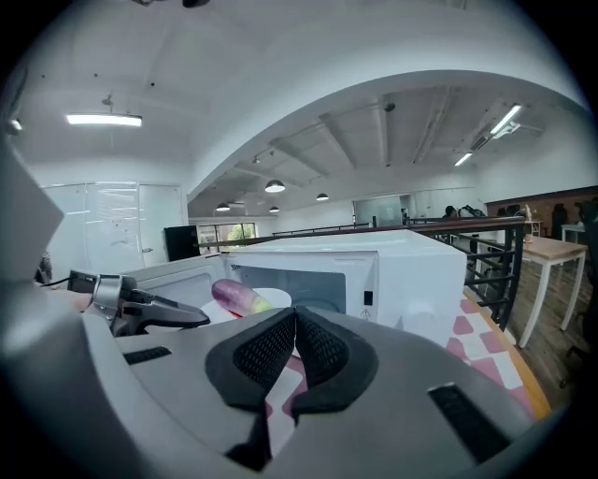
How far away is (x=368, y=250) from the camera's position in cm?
17.3

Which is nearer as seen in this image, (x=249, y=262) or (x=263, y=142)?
(x=249, y=262)

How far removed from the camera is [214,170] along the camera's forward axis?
200.7 cm

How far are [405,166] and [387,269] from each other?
6749 millimetres

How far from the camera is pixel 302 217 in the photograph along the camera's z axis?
6497 mm

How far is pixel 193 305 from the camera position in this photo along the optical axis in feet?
0.892

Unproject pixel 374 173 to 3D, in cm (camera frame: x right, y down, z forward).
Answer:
(311.9, -263.0, 513.8)

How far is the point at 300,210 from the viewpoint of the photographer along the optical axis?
6.491 m

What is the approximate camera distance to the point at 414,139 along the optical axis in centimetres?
310.0

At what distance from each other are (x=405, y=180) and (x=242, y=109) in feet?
19.585

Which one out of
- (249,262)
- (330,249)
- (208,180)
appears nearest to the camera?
(330,249)

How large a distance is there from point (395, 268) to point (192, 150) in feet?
13.952

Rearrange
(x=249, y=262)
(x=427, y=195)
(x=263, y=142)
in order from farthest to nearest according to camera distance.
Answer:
1. (x=427, y=195)
2. (x=263, y=142)
3. (x=249, y=262)

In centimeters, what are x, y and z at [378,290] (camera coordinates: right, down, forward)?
(9.6, 6.4, 15.0)

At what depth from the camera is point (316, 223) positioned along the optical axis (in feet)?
20.441

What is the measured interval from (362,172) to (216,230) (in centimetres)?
652.7

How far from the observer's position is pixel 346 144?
390.4cm

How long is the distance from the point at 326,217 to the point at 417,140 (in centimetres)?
438.5

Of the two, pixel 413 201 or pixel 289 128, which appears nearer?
pixel 289 128

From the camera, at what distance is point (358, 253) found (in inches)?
7.22

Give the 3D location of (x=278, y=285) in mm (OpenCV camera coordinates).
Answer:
(-79, 193, 539)

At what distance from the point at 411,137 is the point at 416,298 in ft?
17.512

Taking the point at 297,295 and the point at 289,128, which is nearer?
the point at 297,295
